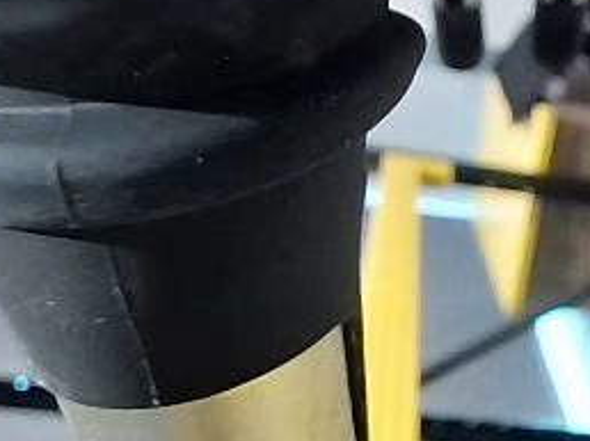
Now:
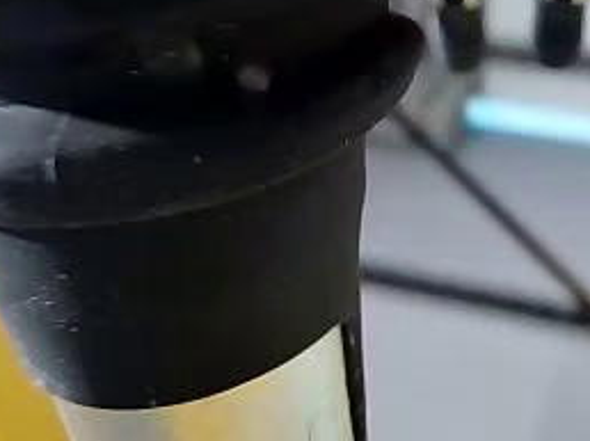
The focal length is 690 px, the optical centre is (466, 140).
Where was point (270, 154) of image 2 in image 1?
on the gripper
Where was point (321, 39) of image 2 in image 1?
on the gripper
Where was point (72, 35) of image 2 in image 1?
on the gripper
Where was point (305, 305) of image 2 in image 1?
on the gripper
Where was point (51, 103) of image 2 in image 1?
on the gripper
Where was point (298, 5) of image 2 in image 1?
on the gripper
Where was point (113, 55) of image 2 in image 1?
on the gripper
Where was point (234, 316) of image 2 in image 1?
on the gripper
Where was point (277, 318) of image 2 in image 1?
on the gripper
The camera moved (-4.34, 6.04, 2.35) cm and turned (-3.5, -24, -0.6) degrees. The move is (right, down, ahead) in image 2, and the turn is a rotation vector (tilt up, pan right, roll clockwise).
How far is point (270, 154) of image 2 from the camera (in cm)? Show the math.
In image 1: it moves with the camera, so can't triangulate
Depth by eye ≈ 6.9 cm
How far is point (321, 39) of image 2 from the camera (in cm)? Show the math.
In image 1: it moves with the camera, so can't triangulate
Depth by eye ≈ 7.2 cm
